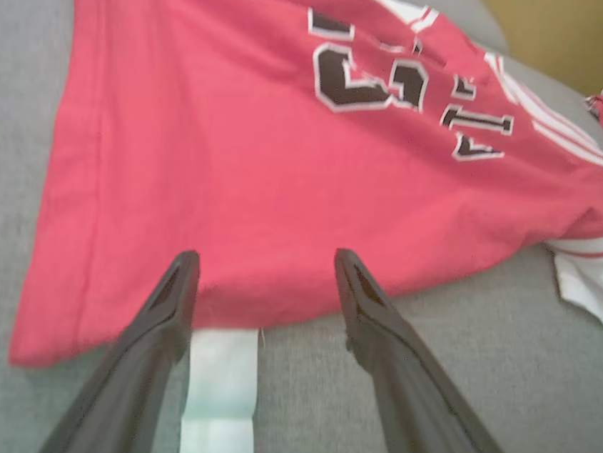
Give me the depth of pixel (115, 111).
14 cm
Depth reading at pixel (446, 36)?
35 cm
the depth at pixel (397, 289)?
16 cm
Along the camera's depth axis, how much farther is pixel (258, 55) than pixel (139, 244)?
8 cm
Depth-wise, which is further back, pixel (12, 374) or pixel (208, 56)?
Pixel (208, 56)
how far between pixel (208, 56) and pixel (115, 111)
7 cm
